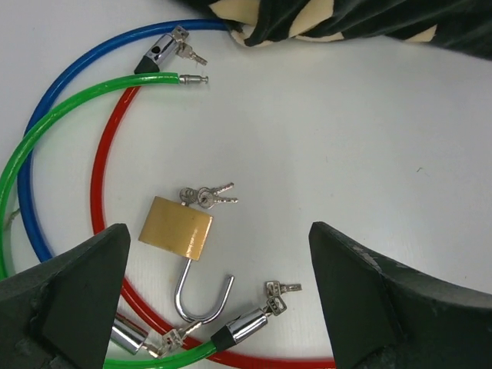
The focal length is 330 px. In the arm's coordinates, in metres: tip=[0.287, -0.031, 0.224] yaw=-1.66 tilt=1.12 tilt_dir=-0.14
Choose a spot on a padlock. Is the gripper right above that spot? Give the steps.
Padlock: pixel (175, 227)
Going straight down, the gripper lands at: (202, 249)
Offset right in the picture ≈ -0.027 m
Offset up in the picture ≈ 0.023 m
Picture right, in the arm's axes = (cos(yaw), sin(yaw)) = (cos(-1.66), sin(-1.66)) = (-0.089, -0.996)
Picture up, in the arm's axes = (-sin(yaw), cos(yaw)) = (0.996, -0.089)
Move = offset right × picture right + offset up × picture up = -0.027 × (-0.089, -0.996) + 0.023 × (0.996, -0.089) = (0.025, 0.025) m
Goal = tip + move = (0.287, -0.031) + (0.025, 0.025) = (0.312, -0.006) m
Distance to move = √(0.025² + 0.025²) = 0.035 m
Lined up (within 0.02 m)? 0.035 ≥ 0.02, so no
